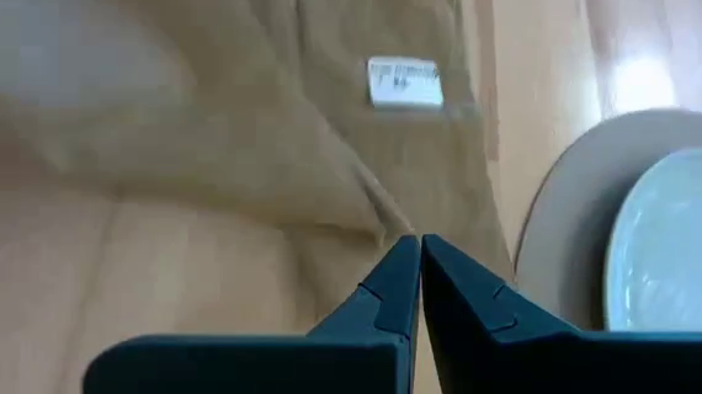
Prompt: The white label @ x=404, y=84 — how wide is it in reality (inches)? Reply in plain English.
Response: The white label @ x=404, y=84 measures 2.0 inches across.

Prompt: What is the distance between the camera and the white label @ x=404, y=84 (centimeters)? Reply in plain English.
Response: The estimated depth of the white label @ x=404, y=84 from the camera is 27.2 centimeters.

